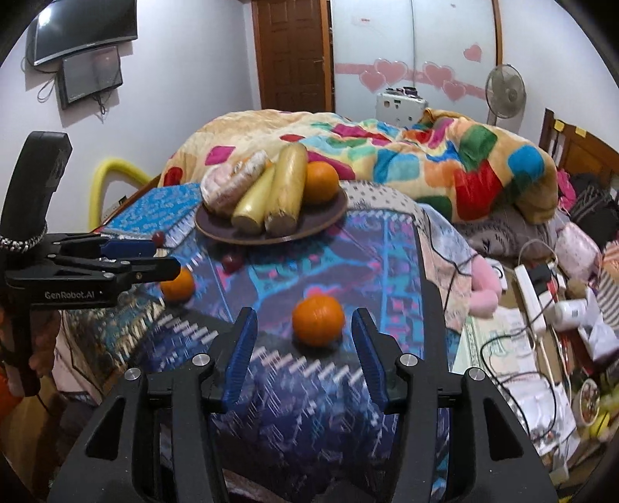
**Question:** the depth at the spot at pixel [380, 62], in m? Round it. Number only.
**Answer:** 1.40

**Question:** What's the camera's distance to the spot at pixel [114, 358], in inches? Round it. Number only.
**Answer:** 6

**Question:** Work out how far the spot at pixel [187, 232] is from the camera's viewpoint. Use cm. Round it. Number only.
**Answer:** 29

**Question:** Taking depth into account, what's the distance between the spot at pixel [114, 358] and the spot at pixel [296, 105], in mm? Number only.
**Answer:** 2865

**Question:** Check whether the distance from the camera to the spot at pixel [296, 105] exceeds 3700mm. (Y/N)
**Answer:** N.

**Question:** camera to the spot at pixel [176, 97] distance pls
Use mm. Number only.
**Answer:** 1316

